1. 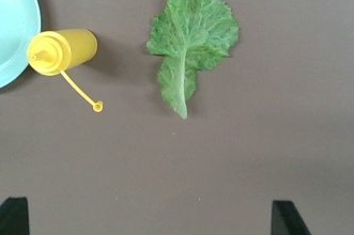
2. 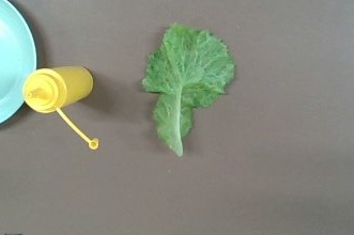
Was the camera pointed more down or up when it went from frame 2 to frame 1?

Down

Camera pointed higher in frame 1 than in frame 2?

No

